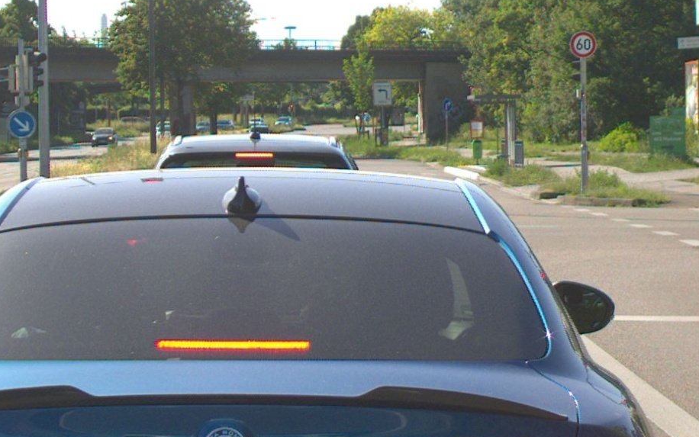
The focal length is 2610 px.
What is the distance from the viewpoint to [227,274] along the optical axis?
5089 millimetres

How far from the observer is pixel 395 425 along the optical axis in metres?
4.57

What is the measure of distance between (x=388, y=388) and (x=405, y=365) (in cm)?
17

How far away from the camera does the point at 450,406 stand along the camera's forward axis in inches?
190

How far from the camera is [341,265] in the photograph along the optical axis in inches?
204

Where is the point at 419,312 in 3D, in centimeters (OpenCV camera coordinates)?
(14, 18, 517)

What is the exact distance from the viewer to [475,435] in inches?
179

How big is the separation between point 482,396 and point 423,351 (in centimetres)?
18

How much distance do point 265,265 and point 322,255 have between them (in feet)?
0.37

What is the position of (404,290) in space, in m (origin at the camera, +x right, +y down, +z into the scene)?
(0.10, 0.14, 4.94)

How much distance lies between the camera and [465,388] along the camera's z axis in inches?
194

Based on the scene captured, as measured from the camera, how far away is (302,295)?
4726 mm

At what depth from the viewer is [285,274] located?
5.11 metres

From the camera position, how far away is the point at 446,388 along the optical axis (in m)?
4.90

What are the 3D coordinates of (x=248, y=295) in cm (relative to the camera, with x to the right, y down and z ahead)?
(-19, 14, 481)
